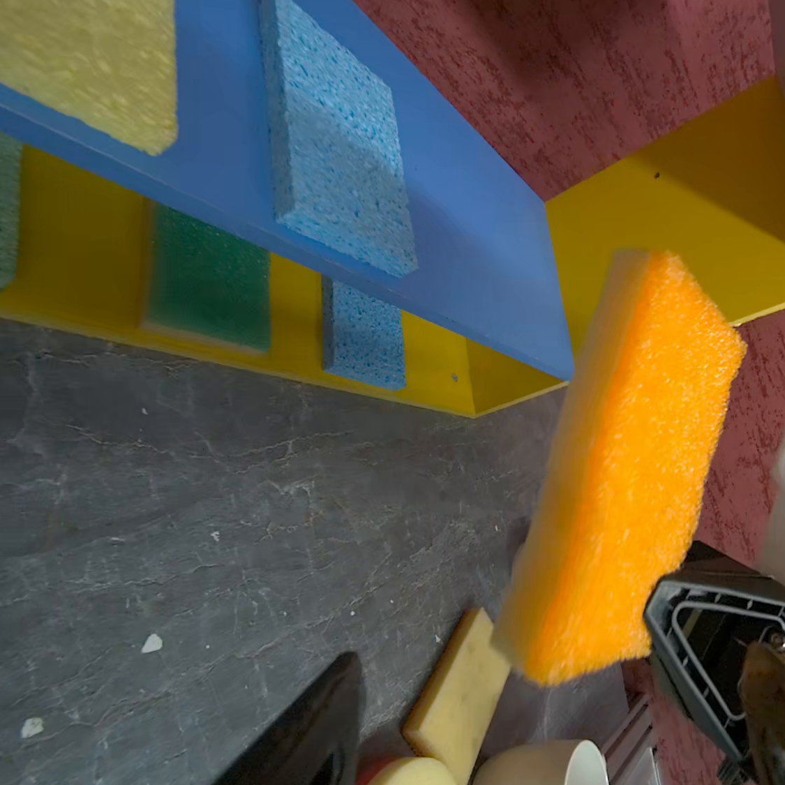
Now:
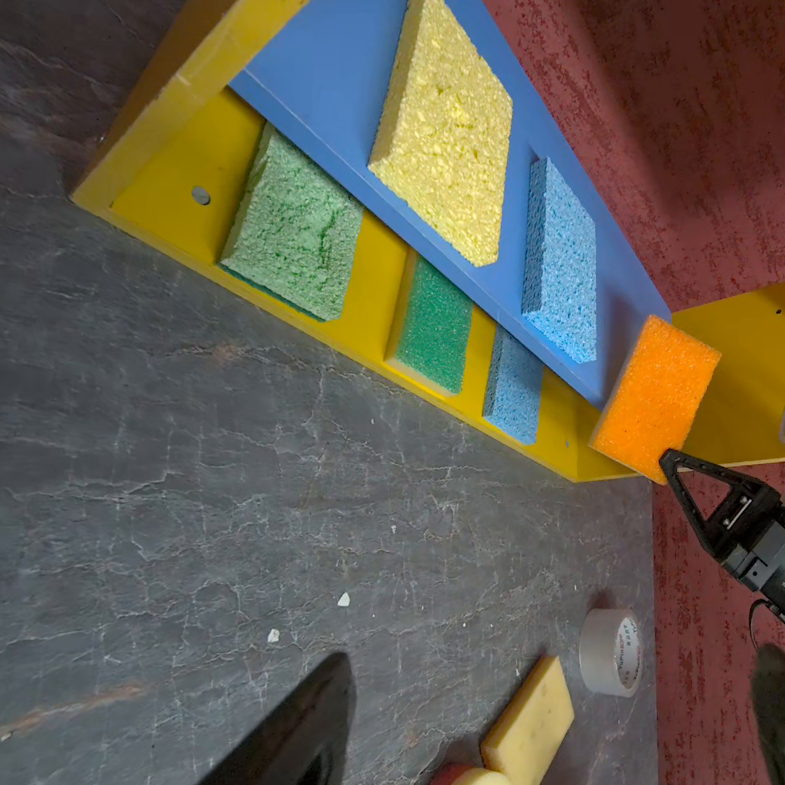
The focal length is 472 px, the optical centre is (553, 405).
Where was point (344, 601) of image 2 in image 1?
[152, 645]
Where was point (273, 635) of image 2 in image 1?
[30, 727]
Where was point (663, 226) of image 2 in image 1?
[520, 100]
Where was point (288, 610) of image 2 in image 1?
[51, 686]
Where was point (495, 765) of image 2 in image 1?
[420, 746]
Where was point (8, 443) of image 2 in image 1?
out of view
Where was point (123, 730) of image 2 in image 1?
out of view
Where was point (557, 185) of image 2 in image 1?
[303, 31]
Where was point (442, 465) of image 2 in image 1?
[277, 441]
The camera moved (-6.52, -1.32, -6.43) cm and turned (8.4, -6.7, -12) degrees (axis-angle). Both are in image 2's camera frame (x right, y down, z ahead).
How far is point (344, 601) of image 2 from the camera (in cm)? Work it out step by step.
Same point in image 1: (152, 645)
Lens distortion: small, but non-square pixels can throw off triangulation
Depth by eye ≈ 32.5 cm
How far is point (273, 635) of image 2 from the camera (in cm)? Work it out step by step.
Same point in image 1: (30, 727)
Lens distortion: small, but non-square pixels can throw off triangulation
Depth by eye ≈ 28.2 cm
